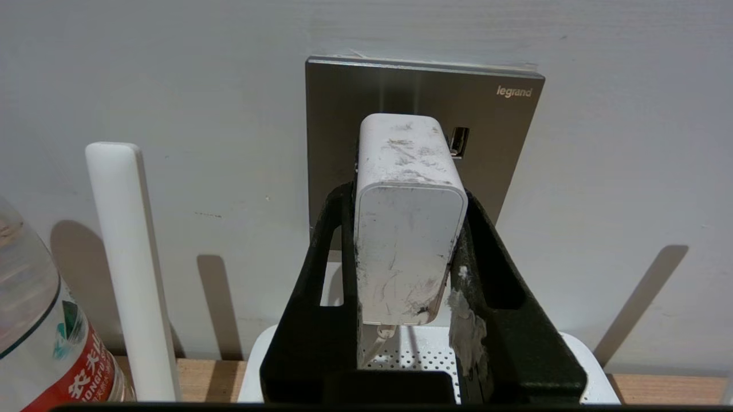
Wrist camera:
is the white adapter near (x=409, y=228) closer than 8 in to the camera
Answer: Yep
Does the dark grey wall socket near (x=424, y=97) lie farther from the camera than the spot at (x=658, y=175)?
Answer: Nope
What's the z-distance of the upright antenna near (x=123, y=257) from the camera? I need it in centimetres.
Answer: About 11.8 cm from the camera.
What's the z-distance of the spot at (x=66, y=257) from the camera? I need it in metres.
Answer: I'd estimate 0.199 m.
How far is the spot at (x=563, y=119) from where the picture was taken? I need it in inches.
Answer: 6.6 in, roughly.
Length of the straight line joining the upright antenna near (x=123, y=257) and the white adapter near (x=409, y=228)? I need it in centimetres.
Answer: The distance is about 9.1 cm.
